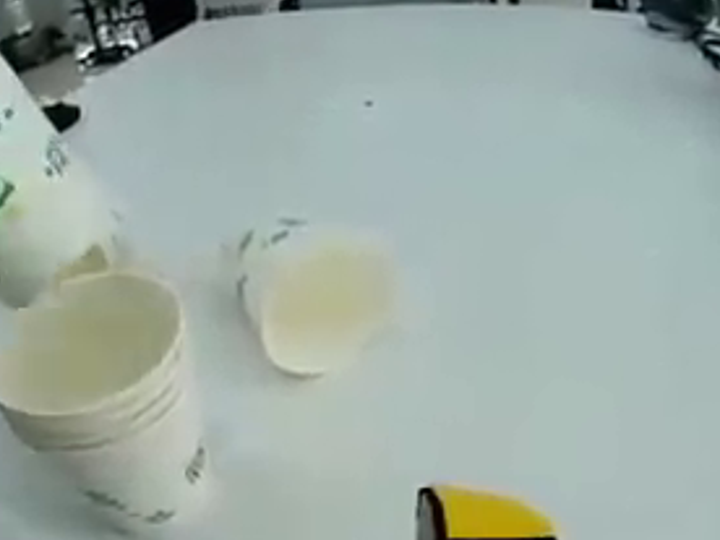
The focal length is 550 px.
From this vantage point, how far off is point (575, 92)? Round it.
Roughly 58 centimetres
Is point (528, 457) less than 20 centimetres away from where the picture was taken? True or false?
False
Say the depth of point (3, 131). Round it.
Roughly 13 centimetres
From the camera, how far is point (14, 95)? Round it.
Roughly 14 centimetres
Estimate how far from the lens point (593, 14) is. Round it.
Roughly 88 centimetres
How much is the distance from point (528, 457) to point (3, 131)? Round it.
Roughly 25 centimetres
